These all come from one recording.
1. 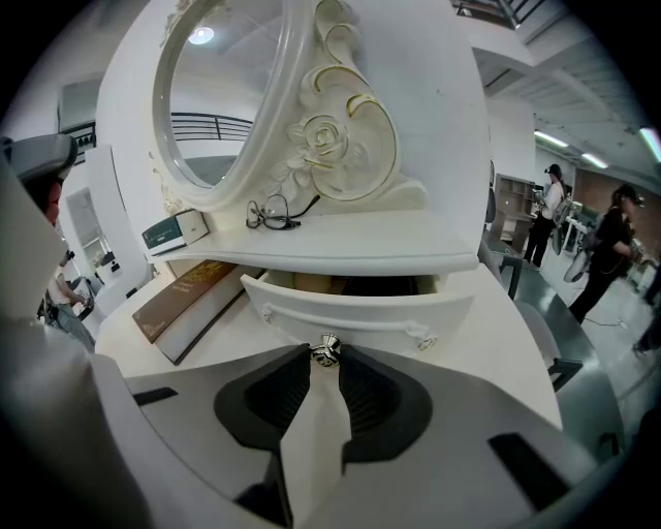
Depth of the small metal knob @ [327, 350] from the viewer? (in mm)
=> Estimated at 102 millimetres.
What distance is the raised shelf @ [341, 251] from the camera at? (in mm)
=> About 114 millimetres.
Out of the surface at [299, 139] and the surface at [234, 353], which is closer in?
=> The surface at [234, 353] is in front.
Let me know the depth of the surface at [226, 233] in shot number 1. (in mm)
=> Roughly 284 millimetres from the viewpoint.
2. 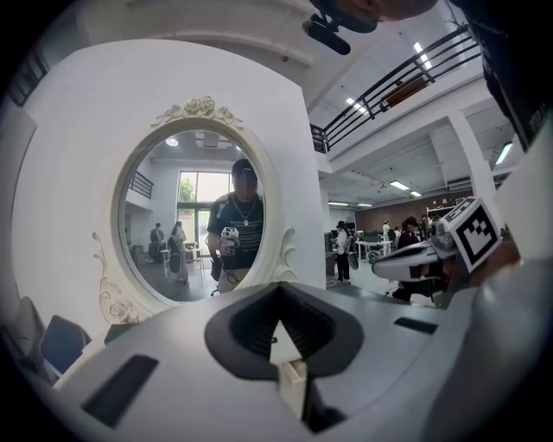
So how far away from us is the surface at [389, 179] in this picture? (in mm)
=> I'd say 3541 millimetres.
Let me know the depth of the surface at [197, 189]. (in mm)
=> 355 millimetres or so.
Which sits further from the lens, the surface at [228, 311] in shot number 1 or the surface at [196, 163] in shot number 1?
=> It's the surface at [196, 163] in shot number 1.
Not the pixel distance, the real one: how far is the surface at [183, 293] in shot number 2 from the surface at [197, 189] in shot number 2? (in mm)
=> About 322 millimetres, straight-line.
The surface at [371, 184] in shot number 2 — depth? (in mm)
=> Around 3839 millimetres.
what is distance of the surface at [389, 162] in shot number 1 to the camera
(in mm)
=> Maybe 175 millimetres.
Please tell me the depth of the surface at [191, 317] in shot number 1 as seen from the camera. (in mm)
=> That's 164 millimetres.
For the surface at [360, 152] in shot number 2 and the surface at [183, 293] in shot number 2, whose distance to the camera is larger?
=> The surface at [360, 152] in shot number 2, I'd say.
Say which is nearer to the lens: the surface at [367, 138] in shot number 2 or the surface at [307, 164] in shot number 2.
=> The surface at [307, 164] in shot number 2 is closest.
